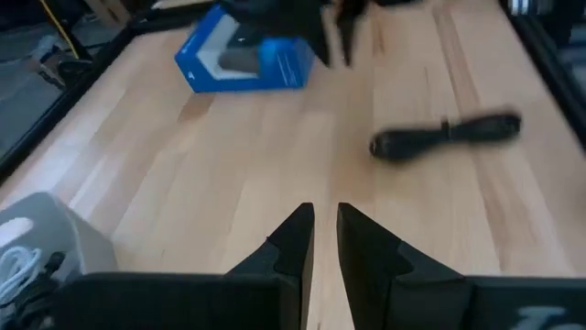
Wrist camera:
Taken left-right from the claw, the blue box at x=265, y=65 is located 5.3 cm to the left.
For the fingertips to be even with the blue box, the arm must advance 34.1 cm.
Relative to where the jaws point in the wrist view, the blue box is 4.9 cm up.
